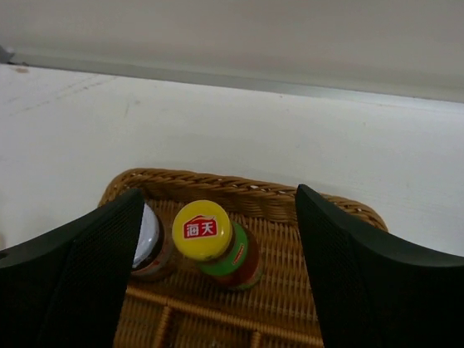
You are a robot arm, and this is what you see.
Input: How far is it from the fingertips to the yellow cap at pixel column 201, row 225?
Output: approximately 1.7 in
